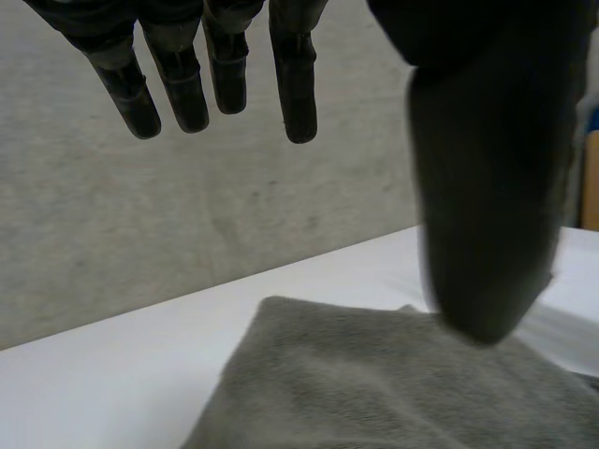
Q1. Estimate depth: the point at (333, 31). I need it in m.
A1. 0.701

Q2. What's the camera depth reading for the point at (555, 303), in m?
A2. 0.478

Q3. What's the front-to-back distance from the point at (74, 177) to the point at (383, 142), relative to the camera, in m?
A3. 0.252

Q4. What's the spatial distance between the point at (333, 31) and the point at (383, 142), in m?
A4. 0.246

Q5. Is the point at (241, 375) at a shallower depth than the point at (571, 249)?
A5. Yes.

Q6. Is the gap between the camera and the point at (418, 292) smaller than 1 metre?
A6. Yes.

